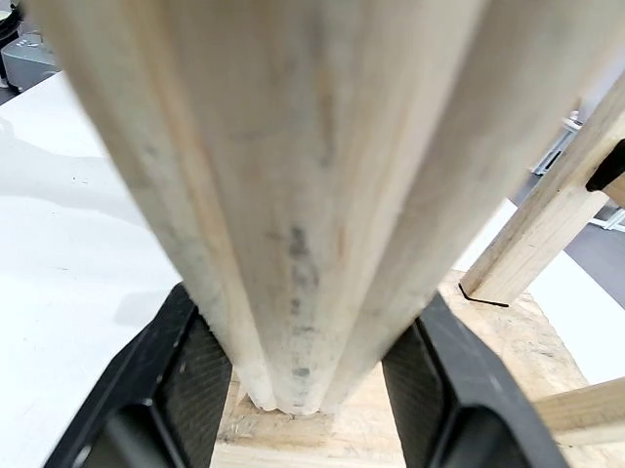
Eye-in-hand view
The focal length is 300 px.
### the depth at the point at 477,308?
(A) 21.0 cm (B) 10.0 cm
(A) 21.0 cm

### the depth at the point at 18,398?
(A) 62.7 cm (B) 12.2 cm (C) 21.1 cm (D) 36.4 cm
(B) 12.2 cm

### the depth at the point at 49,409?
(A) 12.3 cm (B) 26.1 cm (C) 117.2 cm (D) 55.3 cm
(A) 12.3 cm

